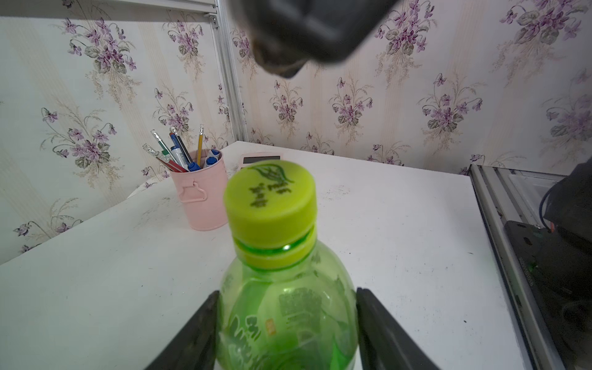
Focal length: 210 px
Question: Give me the depth of the spot at <413, 235>. Give it in millimetres.
Answer: 343

Question: need distance the yellow-green cap at <270, 202> to the pink pen cup at <199, 195>
Give it in millimetres.
Answer: 320

Question: What's the front-to-back distance from the yellow-green cap at <270, 202> to the pink pen cup at <199, 195>, relative to the camera? Give it in millimetres.
Answer: 283

Question: What's the distance to the spot at <351, 201> from the camera position? Give it in millimetres.
Answer: 427

